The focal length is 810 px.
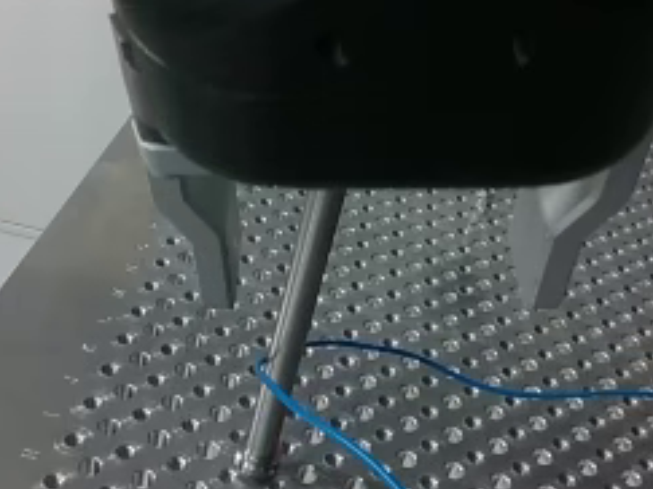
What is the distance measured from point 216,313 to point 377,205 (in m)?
0.151

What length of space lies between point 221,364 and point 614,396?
0.193 meters

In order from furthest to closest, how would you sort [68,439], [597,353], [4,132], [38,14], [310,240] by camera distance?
[4,132], [38,14], [597,353], [68,439], [310,240]

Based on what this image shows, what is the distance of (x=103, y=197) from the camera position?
1.468 feet

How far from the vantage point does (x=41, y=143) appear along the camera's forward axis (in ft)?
4.428

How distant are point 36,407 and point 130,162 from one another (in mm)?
196

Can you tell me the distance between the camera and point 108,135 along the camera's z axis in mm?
1327

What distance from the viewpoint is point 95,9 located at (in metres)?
1.208

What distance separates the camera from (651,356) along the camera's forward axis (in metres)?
0.439

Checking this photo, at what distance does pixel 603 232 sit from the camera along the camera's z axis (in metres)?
0.535

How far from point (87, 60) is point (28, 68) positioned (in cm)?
10.0

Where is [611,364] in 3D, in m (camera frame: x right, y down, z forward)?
(0.147, 0.062, 0.424)

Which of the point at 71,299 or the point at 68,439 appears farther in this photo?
the point at 71,299

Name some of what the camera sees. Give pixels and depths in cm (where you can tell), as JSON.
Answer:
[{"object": "cable", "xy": [549, 390]}, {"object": "post", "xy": [288, 315], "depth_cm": 27.2}]

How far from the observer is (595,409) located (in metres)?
0.391

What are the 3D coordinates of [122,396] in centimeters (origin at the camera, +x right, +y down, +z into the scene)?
(-8.6, 6.4, 34.1)

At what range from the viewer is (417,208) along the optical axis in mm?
510

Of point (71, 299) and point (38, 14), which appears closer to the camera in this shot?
point (71, 299)
